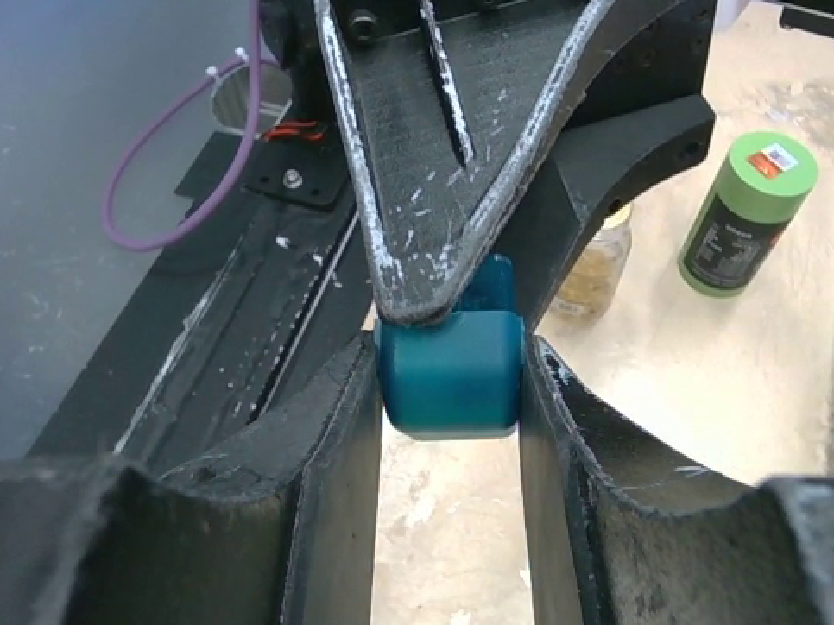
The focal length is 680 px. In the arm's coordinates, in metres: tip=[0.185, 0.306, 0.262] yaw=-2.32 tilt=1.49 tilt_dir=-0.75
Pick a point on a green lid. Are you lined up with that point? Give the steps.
Green lid: at (769, 171)
Where the gripper would land if it went straight down: (452, 349)
Error right in the image ≈ 0.176 m
Error up in the image ≈ 0.187 m
Image right, in the arm's axes = (cos(yaw), sin(yaw)) = (cos(-2.32), sin(-2.32)) = (-0.681, -0.732)
Image up, in the arm's axes = (-sin(yaw), cos(yaw)) = (0.732, -0.681)
Move = error right · image right + error up · image up = 0.176 · (-0.681, -0.732) + 0.187 · (0.732, -0.681) = (0.017, -0.256) m
Goal = tip + move = (0.185, 0.306) + (0.017, -0.256) = (0.202, 0.050) m
Length of the move = √(0.017² + (-0.256)²) = 0.257 m
Lined up (within 0.02 m)? 0.257 ≥ 0.02, so no
